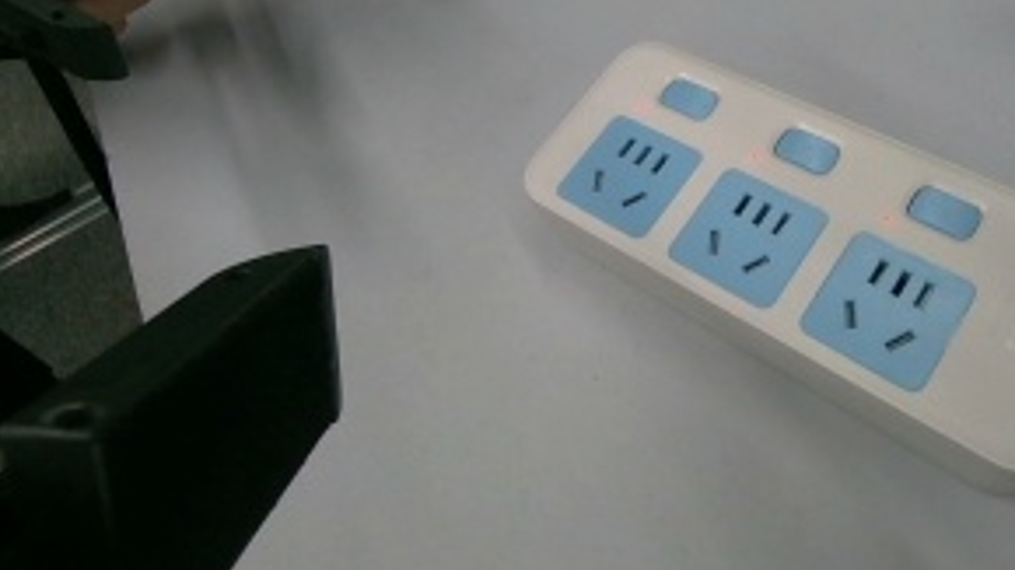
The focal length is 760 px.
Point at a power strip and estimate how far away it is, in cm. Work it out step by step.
Pixel: (887, 274)
Endpoints: (775, 363), (872, 135)
Size in the image = √((872 − 775)² + (363 − 135)²) = 248 px
Actual size ≈ 7.2 cm
Distance from the camera = focal length × actual size ÷ size in the image = 760 × 7.2 ÷ 248 = 22.1 cm
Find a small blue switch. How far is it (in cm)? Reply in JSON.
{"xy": [687, 96], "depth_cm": 24.4}
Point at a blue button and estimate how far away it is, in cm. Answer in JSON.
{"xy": [950, 215], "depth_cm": 20.6}
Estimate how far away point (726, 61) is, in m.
0.285
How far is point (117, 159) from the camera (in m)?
0.328
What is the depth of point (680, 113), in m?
0.241
